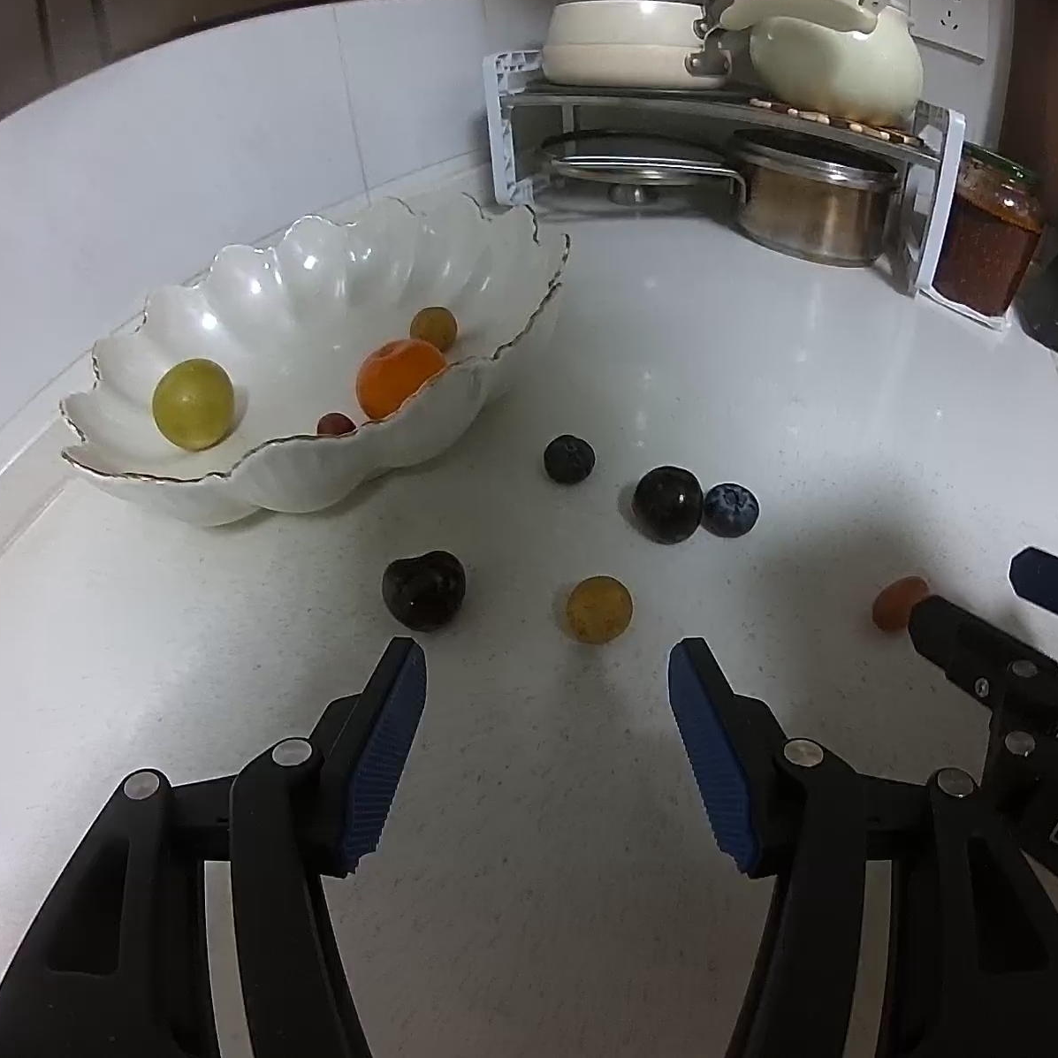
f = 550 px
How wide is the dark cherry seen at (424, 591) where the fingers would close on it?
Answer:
29 millimeters, roughly.
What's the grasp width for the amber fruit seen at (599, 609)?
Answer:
Looks like 24 millimeters.
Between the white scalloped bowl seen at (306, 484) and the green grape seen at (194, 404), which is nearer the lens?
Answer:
The closer one is the white scalloped bowl.
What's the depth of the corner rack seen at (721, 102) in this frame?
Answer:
331 millimeters or so.
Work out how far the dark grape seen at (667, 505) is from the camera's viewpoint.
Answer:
Around 200 millimeters.
